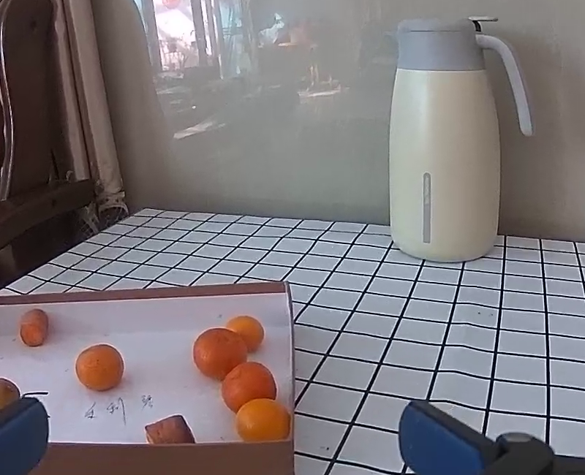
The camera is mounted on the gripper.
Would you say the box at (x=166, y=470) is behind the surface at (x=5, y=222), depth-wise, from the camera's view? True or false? false
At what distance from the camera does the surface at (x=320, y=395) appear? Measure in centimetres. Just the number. 40
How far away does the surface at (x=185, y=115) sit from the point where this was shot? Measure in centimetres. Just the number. 84
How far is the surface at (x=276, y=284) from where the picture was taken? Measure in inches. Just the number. 19
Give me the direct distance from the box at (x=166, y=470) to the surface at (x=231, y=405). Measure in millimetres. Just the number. 83
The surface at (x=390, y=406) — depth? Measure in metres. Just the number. 0.39
